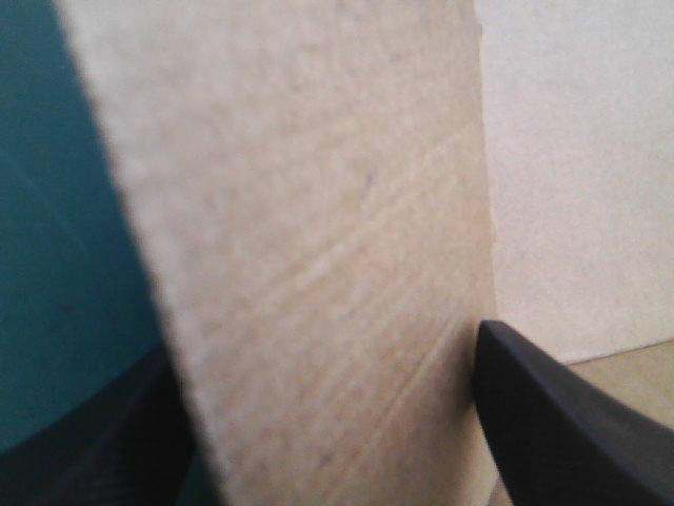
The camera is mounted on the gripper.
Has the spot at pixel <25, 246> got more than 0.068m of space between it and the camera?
Yes
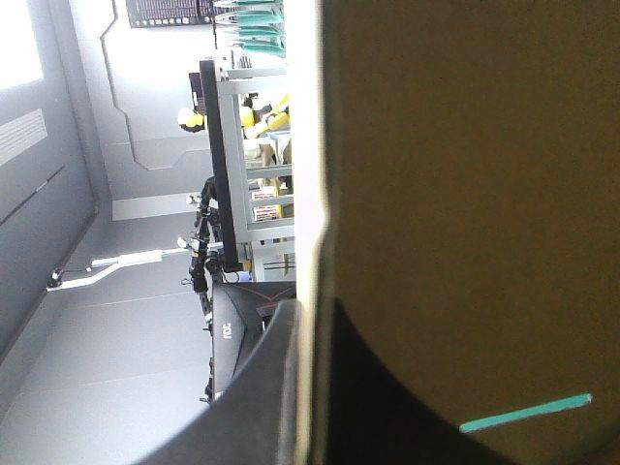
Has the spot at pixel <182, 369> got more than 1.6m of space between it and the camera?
Yes
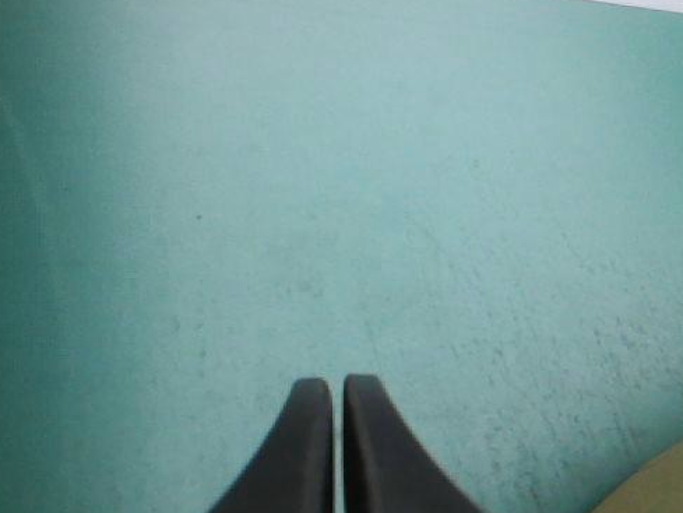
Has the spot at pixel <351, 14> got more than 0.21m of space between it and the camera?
Yes
